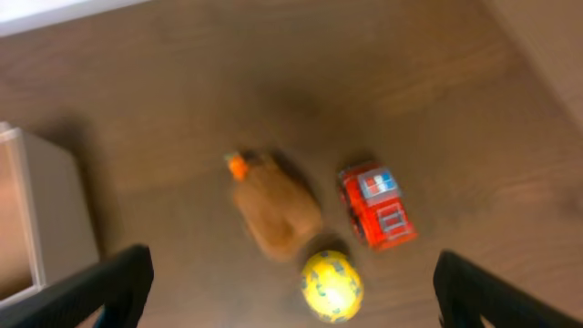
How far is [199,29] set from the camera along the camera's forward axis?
1.562 feet

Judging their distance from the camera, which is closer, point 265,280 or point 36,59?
point 265,280

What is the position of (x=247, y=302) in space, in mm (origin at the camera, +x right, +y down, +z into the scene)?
(-51, 170, 360)

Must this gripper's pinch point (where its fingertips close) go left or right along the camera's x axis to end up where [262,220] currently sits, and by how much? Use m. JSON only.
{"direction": "left", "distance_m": 0.030}

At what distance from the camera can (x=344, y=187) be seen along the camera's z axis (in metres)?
0.37

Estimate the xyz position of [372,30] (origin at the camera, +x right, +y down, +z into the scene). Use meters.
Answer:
(0.134, -0.213, 0.473)

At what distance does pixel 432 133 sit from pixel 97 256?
470 mm

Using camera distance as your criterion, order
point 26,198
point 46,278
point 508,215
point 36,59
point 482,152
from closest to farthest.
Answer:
point 46,278 → point 26,198 → point 508,215 → point 482,152 → point 36,59

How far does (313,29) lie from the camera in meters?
0.47

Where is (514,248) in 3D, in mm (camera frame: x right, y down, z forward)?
(288, 109, 374)

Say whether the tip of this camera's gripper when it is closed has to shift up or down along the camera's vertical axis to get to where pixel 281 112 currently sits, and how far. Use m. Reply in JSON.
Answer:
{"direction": "up", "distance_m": 0.108}

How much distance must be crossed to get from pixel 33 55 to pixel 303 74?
429 millimetres

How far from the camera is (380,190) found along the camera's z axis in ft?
1.08

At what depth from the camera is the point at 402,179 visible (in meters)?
0.40

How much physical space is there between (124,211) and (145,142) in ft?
0.33

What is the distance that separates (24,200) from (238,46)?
33.8 centimetres

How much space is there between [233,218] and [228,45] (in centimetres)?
27.2

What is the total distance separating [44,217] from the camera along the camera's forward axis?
0.31 m

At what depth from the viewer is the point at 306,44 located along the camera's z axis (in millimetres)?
467

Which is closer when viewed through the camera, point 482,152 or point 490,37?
point 482,152

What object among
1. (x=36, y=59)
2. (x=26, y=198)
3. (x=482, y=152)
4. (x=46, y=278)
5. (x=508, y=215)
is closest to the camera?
(x=46, y=278)

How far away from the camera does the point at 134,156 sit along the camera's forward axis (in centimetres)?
41.5

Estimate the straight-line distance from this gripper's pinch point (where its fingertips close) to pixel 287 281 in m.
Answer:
0.29

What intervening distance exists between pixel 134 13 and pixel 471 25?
21.74 inches

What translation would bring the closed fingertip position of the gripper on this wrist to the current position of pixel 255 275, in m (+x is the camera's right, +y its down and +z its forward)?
(-0.041, 0.106, 0.274)

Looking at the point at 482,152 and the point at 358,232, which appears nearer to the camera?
the point at 358,232

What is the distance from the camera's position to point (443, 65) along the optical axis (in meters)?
0.45
